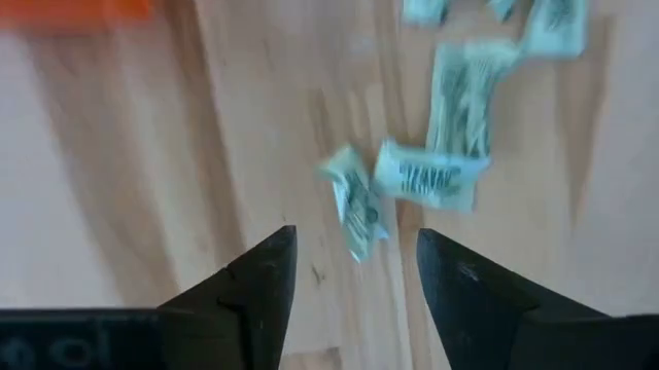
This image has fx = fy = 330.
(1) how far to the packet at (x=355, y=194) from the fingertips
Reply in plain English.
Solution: The distance separating the packet at (x=355, y=194) from the fingertips is 0.075 metres.
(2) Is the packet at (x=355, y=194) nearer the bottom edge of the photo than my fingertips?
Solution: No.
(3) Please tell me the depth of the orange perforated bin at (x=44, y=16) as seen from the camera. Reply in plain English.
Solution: From where the picture was taken, the orange perforated bin is about 0.162 metres away.
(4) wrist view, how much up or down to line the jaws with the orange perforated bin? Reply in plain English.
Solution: To bring the jaws onto the orange perforated bin vertically in the wrist view, the gripper should travel 0.079 metres up.
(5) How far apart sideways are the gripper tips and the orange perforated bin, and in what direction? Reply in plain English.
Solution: The left-right offset of the orange perforated bin with respect to the end effector is 0.151 metres to the left.
